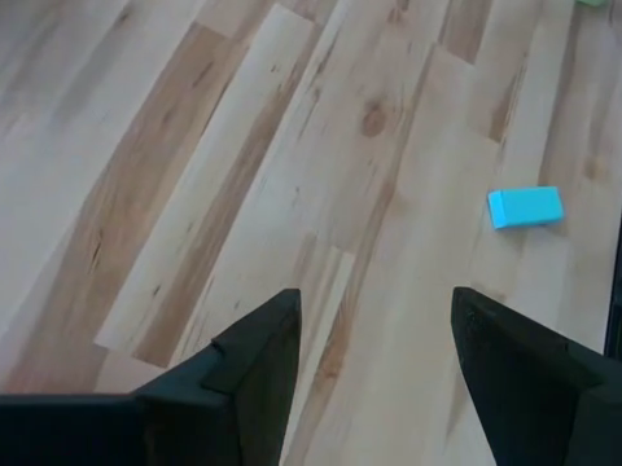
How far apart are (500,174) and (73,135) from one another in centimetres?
32.3

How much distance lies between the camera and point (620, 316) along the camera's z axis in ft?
1.112

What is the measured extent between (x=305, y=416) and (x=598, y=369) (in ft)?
0.777

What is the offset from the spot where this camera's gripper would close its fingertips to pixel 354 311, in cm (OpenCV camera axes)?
(1.2, 3.5, 18.6)

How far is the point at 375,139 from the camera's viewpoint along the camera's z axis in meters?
0.330

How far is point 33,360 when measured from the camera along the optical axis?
9.76 inches

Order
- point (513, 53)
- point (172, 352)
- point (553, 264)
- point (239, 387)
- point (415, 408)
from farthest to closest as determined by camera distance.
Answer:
point (513, 53) → point (553, 264) → point (415, 408) → point (172, 352) → point (239, 387)

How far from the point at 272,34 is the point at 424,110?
0.136m

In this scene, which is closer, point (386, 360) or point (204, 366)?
point (204, 366)

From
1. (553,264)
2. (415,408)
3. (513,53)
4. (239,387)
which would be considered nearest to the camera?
(239,387)

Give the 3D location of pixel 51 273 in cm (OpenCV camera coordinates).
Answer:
(-15.4, 2.4, 26.0)

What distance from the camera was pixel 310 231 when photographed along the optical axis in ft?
0.987

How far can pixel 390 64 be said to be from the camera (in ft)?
1.150

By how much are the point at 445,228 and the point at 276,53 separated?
18.9 centimetres

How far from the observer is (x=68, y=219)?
0.269 meters

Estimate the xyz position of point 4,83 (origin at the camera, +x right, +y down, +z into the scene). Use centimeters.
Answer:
(-19.3, -9.5, 28.0)

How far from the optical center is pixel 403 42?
35.9 centimetres

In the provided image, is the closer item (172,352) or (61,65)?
(172,352)

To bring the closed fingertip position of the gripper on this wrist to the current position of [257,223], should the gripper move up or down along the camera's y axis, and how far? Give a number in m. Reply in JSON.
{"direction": "up", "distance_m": 0.027}

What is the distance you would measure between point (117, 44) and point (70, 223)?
0.428 feet

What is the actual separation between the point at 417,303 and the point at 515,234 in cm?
10.9

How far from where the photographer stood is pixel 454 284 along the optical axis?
0.316 meters

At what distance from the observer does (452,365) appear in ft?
0.985

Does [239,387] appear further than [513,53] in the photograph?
No

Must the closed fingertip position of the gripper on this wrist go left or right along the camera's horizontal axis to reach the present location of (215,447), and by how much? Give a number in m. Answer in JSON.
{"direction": "left", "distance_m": 0.031}

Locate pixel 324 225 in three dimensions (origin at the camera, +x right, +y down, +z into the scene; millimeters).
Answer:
(10, -5, 304)

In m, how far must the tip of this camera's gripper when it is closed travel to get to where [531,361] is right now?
0.046
